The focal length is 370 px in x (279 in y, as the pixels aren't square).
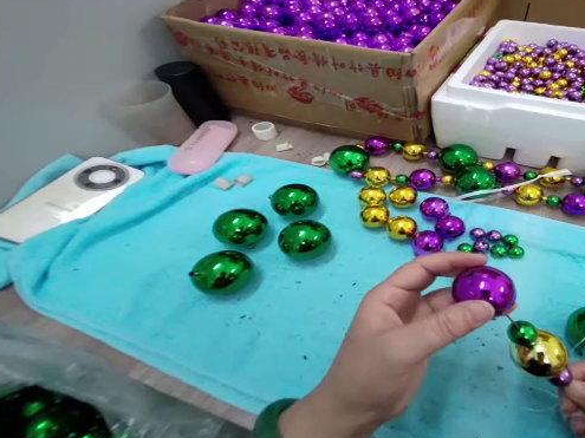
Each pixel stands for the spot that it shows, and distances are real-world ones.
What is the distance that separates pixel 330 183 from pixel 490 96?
0.885 ft

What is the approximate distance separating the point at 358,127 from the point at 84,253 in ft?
1.311

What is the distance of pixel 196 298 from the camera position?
1.584ft

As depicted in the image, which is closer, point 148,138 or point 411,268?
point 411,268

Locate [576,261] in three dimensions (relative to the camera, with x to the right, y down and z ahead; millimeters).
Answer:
(315, 72, 360)

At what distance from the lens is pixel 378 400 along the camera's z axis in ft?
0.691

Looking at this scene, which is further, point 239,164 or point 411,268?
point 239,164

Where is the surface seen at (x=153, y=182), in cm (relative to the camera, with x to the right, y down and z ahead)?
(-17.9, -7.3, 61.1)

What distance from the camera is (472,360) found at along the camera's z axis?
344mm

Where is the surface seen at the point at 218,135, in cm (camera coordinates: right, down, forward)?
(-11.0, -18.0, 65.2)

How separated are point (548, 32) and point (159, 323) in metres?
0.780

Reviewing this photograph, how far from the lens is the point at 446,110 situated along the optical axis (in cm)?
44.3

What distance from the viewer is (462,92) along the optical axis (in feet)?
1.339

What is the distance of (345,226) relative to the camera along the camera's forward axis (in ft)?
1.587

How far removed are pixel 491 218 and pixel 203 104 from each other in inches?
21.18

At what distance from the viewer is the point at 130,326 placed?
49.2cm

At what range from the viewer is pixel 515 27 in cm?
49.8

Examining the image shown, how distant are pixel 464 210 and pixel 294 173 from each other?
0.255 meters

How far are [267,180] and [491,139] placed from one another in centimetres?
33.2

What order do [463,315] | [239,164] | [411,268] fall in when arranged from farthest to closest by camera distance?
[239,164]
[411,268]
[463,315]

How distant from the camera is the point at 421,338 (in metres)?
0.196

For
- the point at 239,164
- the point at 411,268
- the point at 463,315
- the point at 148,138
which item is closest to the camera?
the point at 463,315
